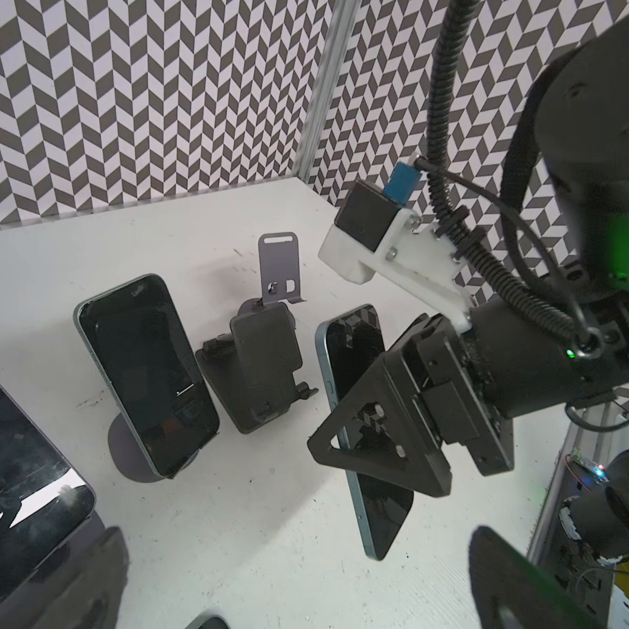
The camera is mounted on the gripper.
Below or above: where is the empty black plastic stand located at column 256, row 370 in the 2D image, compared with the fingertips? Above.
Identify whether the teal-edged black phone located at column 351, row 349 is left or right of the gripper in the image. Right.
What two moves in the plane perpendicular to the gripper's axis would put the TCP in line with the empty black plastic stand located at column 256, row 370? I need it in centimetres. Left 2.8 cm, then down 8.9 cm.
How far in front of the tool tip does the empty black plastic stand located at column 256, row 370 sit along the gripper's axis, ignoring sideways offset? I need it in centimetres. ~23.5 cm.
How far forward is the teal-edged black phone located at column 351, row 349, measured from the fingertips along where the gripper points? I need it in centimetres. ~13.0 cm.
